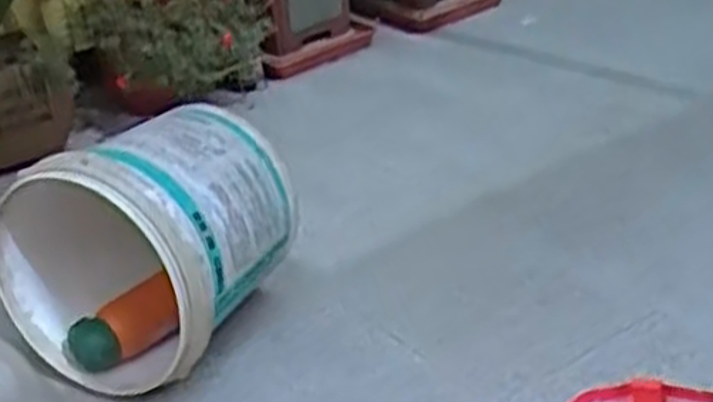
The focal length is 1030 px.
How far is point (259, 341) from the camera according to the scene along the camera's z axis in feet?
4.682

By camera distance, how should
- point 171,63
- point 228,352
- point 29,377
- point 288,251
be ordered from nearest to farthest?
point 29,377, point 228,352, point 288,251, point 171,63

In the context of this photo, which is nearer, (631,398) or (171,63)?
(631,398)

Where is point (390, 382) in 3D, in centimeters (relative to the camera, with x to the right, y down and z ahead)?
(4.4, 23.4, 133.2)

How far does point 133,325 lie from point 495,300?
503 millimetres

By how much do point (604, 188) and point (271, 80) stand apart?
2.998 ft

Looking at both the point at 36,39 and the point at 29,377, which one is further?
the point at 36,39

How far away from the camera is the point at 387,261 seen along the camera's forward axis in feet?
5.106

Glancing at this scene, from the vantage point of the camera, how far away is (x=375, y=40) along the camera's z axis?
2469 mm

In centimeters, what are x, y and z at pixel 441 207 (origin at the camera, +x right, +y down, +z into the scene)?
(13.2, 1.0, 162.0)

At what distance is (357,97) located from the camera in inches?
79.67

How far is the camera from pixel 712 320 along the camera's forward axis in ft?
4.597

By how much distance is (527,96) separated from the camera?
1961 mm

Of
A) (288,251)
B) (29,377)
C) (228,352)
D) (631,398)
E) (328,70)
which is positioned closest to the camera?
(631,398)

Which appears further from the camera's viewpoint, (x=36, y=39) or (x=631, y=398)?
(x=36, y=39)

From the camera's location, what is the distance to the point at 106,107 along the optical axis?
203.2 centimetres

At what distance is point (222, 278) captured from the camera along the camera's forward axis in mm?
1305

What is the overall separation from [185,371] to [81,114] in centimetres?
89.3

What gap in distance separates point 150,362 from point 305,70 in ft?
3.630

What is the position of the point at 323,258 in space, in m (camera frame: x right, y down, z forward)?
(-0.050, 0.088, 1.577)

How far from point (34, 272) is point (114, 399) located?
20.9 cm

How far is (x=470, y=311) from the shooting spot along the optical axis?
4.723 feet

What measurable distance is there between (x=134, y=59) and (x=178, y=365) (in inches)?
33.27
